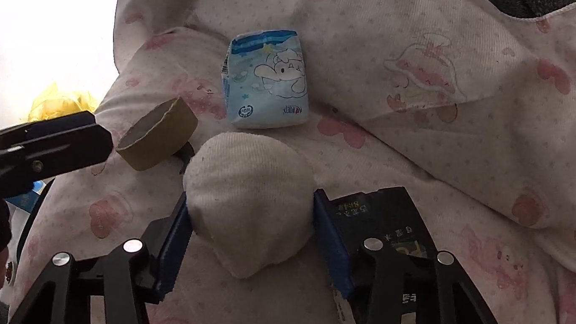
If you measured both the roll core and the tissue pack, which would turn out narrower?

The roll core.

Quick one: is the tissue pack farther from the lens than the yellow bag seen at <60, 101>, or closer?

Closer.

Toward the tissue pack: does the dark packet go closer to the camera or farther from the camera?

Farther.

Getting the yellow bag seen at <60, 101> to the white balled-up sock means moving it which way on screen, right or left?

Right.

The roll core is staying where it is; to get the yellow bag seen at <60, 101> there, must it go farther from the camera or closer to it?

Closer.

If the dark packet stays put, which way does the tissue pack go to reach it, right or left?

Right.

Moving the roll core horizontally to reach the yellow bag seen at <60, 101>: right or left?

Left.

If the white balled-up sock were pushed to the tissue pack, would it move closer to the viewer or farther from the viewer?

Farther.

